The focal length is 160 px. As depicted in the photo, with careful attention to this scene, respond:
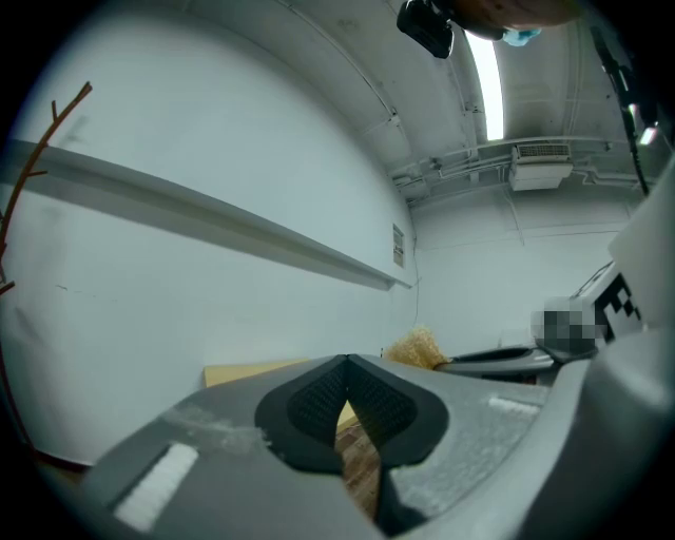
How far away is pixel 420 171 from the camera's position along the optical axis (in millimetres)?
1854

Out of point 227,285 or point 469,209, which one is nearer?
point 227,285

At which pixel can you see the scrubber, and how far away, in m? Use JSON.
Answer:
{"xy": [416, 346], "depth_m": 0.131}

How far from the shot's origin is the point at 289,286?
0.959 metres

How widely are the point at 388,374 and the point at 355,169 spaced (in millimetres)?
1735

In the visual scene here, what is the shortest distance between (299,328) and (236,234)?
664 mm

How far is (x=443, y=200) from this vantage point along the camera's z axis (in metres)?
2.171

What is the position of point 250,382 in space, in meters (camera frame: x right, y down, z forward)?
(-0.043, 0.053, 0.062)

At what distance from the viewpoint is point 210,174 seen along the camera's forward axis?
1.649 feet

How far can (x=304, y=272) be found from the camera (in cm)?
105.7

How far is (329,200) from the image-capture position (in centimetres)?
108.1

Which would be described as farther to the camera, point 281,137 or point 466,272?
point 466,272

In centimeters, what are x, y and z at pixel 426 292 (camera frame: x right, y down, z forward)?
(136.1, 30.4, 227.3)

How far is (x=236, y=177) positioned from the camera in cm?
59.5

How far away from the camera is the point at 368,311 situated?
5.232 ft

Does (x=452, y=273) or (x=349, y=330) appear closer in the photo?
(x=349, y=330)

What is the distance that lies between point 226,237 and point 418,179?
8.116 feet

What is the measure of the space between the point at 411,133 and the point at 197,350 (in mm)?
2591
